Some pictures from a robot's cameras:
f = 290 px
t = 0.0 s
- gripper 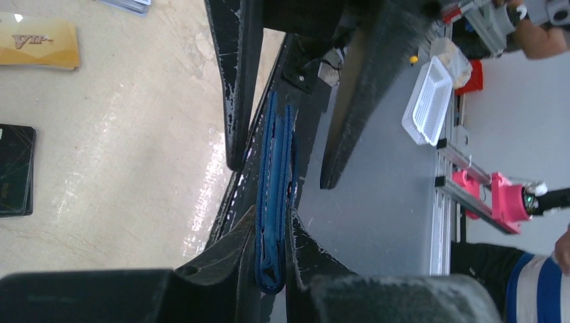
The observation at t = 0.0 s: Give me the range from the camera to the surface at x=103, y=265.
13 inches or so.
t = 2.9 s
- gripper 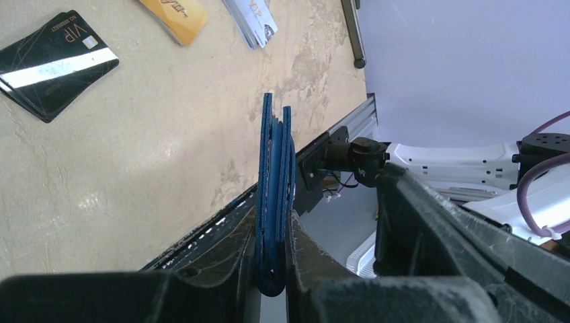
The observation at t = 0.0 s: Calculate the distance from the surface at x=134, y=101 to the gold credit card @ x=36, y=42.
Straight line: 4 inches.
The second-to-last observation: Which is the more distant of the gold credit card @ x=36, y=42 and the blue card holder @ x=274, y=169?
The gold credit card is deeper.
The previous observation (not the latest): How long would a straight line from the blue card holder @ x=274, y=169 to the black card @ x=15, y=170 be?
It's about 12 inches.
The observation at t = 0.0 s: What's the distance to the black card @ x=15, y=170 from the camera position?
Roughly 11 inches from the viewpoint.
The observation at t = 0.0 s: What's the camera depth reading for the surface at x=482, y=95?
102 inches from the camera.
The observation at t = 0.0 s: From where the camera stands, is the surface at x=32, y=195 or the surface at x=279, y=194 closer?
The surface at x=279, y=194 is nearer.
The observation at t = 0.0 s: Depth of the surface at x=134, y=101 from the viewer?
I'd say 15 inches.
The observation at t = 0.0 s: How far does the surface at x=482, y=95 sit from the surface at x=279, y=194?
That's roughly 122 inches.
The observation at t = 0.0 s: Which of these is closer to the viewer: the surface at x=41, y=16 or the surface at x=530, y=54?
It looks like the surface at x=41, y=16 is nearer.
